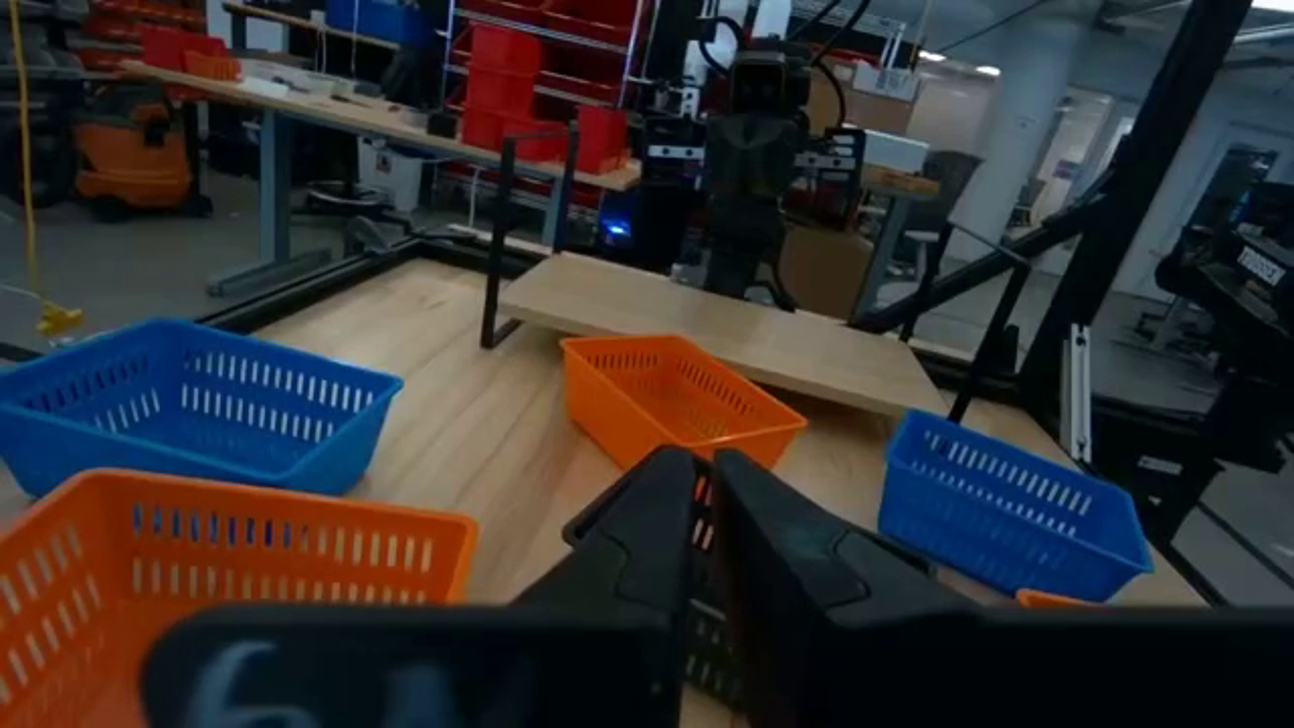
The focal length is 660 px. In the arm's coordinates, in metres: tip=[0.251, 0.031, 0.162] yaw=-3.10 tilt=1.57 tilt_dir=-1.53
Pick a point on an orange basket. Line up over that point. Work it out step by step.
Orange basket: pixel (716, 411)
Where the gripper would land: below the image
Error right in the image ≈ 0.071 m
Error up in the image ≈ 0.374 m
Image right, in the arm's axes = (cos(yaw), sin(yaw)) = (cos(-3.10), sin(-3.10)) = (-0.999, -0.042)
Image up, in the arm's axes = (-sin(yaw), cos(yaw)) = (0.042, -0.999)
Move = error right * image right + error up * image up = 0.071 * (-0.999, -0.042) + 0.374 * (0.042, -0.999) = (-0.055, -0.377) m
New position = tip + move = (0.251, 0.031) + (-0.055, -0.377) = (0.196, -0.346) m
Distance to move = sqrt((-0.055)^2 + (-0.377)^2) = 0.381 m
Lined up before the move (within 0.02 m)? 0.381 >= 0.02, so no
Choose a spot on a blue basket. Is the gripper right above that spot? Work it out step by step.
Blue basket: pixel (1022, 522)
Where the gripper would land: below the image
Error right in the image ≈ 0.242 m
Error up in the image ≈ 0.239 m
Image right, in the arm's axes = (cos(yaw), sin(yaw)) = (cos(-3.10), sin(-3.10)) = (-0.999, -0.042)
Image up, in the arm's axes = (-sin(yaw), cos(yaw)) = (0.042, -0.999)
Move = error right * image right + error up * image up = 0.242 * (-0.999, -0.042) + 0.239 * (0.042, -0.999) = (-0.232, -0.249) m
New position = tip + move = (0.251, 0.031) + (-0.232, -0.249) = (0.019, -0.218) m
Distance to move = sqrt((-0.232)^2 + (-0.249)^2) = 0.340 m
Lined up (within 0.02 m)? 0.340 >= 0.02, so no
